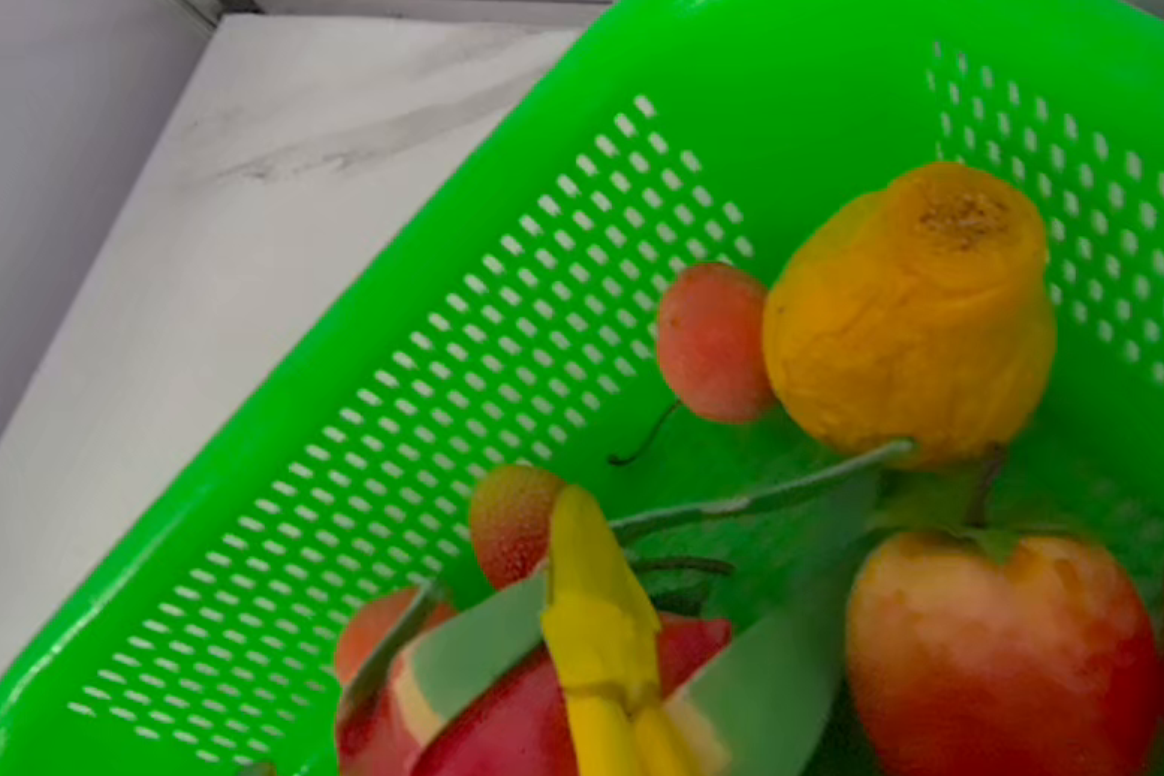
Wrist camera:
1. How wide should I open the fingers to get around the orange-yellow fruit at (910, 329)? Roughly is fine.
About 6 centimeters.
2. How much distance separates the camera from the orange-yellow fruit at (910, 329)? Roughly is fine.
I'd say 22 centimeters.
